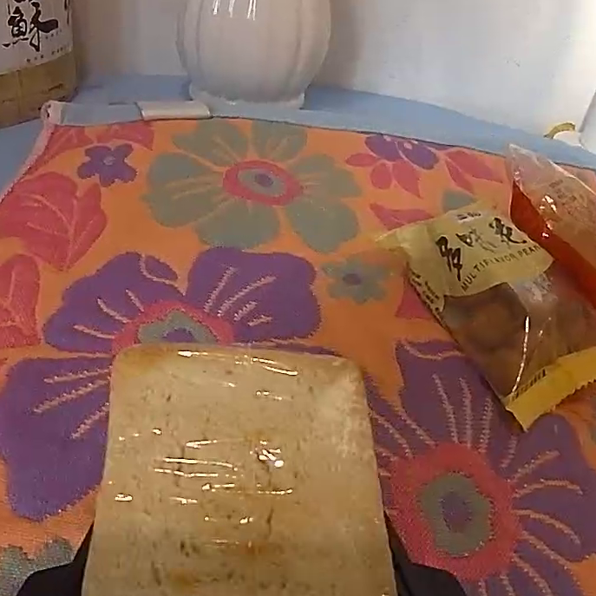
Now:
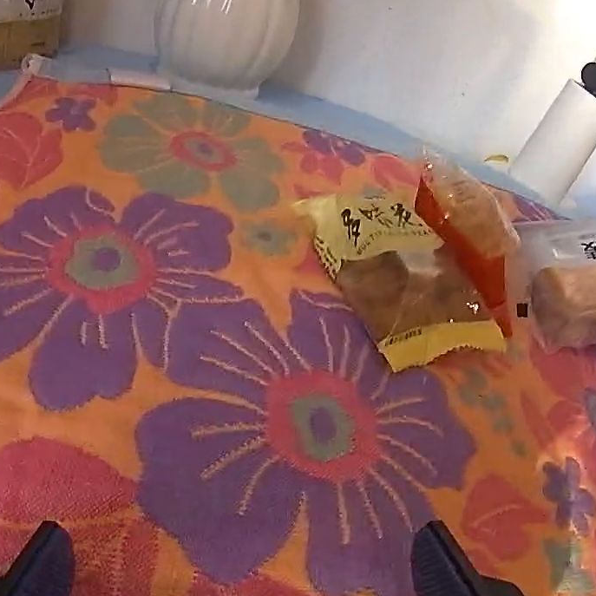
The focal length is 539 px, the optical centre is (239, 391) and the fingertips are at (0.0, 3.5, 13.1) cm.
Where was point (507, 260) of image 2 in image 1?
out of view
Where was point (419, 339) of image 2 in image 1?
[544, 382]
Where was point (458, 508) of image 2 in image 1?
out of view
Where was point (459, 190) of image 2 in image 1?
[558, 192]
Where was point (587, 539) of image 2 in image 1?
out of view
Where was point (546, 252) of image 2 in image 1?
out of view
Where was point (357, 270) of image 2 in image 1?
[465, 307]
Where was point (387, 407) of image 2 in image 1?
[521, 473]
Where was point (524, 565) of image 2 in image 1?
out of view
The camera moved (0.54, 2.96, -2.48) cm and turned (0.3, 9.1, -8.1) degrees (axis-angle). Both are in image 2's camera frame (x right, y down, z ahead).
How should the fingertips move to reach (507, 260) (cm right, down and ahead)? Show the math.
Same point in image 1: out of view, so can't triangulate
Depth ≈ 19.2 cm
Right of the camera ≈ 10.8 cm
Down from the camera ≈ -5.2 cm
From the fingertips = (right, down, depth) − fingertips = (10.8, -5.2, 19.2) − (0.0, 3.5, 13.1) = (10.8, -8.7, 6.1) cm
Would the fingertips close on that exact spot? no
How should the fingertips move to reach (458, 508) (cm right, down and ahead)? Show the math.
Same point in image 1: out of view, so can't triangulate
Depth ≈ 16.2 cm
Right of the camera ≈ 7.1 cm
Down from the camera ≈ 3.8 cm
From the fingertips = (right, down, depth) − fingertips = (7.1, 3.8, 16.2) − (0.0, 3.5, 13.1) = (7.1, 0.3, 3.1) cm
Would the fingertips close on that exact spot? no
